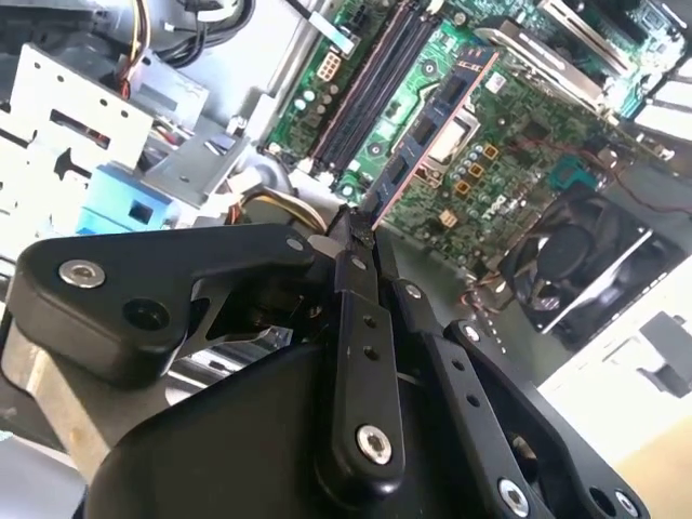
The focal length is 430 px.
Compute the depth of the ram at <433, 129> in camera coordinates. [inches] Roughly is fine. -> around 6 in
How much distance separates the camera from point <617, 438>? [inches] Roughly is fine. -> around 22 in
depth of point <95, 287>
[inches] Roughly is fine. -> around 3 in
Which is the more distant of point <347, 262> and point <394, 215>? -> point <394, 215>
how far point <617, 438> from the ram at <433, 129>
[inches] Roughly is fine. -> around 24 in
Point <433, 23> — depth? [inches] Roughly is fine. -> around 12 in
